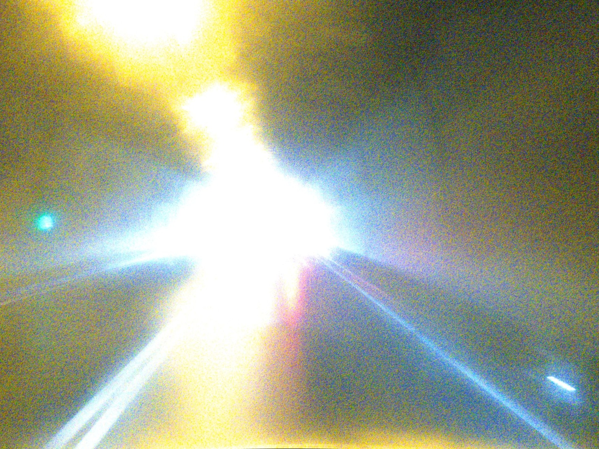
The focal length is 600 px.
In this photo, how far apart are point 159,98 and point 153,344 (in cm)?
1210

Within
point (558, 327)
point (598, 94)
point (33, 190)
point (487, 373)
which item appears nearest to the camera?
point (487, 373)

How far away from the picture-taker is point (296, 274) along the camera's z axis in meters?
25.4

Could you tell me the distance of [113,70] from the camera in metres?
14.5

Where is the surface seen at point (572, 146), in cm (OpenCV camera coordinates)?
(347, -94, 775)

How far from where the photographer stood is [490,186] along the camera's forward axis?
1088cm

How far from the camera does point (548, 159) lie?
8577 millimetres

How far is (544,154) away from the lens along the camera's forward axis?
8.49 m

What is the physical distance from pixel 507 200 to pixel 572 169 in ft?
8.17

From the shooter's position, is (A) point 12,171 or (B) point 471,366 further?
(A) point 12,171

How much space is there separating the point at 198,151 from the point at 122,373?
26564mm

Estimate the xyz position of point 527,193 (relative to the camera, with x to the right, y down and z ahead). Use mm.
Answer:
(3492, -454, 9328)

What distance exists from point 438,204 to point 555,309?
21.2 ft

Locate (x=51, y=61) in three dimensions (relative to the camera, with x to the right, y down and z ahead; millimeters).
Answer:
(-5437, -3413, 13143)

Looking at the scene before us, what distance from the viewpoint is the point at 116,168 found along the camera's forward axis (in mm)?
24655

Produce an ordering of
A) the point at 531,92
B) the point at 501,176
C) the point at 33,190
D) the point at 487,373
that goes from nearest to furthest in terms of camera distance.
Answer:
the point at 487,373 → the point at 531,92 → the point at 501,176 → the point at 33,190

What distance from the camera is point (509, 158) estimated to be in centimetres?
978

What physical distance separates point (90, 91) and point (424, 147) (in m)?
8.68

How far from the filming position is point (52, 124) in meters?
17.3

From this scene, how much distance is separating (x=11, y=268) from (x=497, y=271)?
1148cm

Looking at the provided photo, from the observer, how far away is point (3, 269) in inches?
571

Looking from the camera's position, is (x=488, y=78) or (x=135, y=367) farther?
(x=488, y=78)
